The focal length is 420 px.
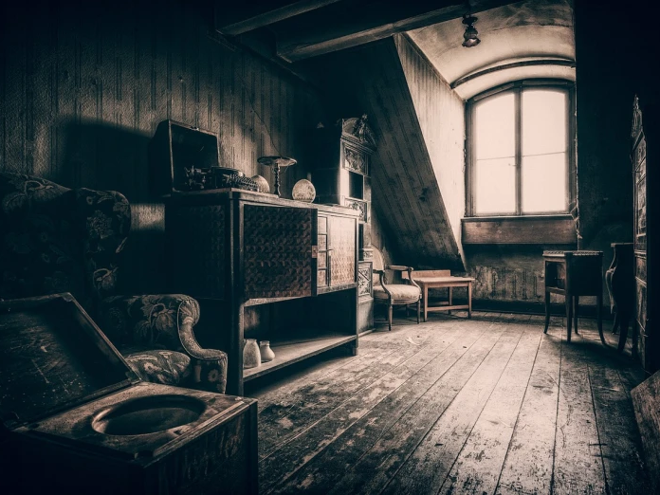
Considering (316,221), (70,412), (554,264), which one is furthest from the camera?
(554,264)

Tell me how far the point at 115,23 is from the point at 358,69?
8.07ft

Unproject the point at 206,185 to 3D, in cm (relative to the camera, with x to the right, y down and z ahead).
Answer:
(-74, -37, 254)

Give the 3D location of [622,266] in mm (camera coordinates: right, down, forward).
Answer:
(2284, 151, 3266)

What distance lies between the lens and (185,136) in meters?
2.80

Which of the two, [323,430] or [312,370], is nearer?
[323,430]

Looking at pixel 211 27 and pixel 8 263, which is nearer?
pixel 8 263

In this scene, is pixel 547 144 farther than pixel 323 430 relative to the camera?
Yes

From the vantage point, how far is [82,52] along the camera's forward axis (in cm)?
231

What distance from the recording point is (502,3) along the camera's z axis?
2.94 metres

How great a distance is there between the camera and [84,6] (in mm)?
2311

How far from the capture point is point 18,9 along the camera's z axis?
2.03 m

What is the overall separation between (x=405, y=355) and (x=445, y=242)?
106 inches

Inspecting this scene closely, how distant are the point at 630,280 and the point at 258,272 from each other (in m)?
2.87

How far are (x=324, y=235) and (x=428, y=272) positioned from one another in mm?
2989

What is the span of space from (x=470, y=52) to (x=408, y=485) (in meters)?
4.79

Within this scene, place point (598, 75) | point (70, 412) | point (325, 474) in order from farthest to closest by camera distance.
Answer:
point (598, 75)
point (325, 474)
point (70, 412)

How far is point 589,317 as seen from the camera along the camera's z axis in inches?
211

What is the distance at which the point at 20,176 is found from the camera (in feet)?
5.88

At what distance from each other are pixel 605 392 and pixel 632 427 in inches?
22.7

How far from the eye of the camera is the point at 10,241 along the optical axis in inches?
66.1

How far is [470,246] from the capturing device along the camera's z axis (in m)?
6.16

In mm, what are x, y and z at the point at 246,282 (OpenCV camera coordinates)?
(-479, 198, 2428)
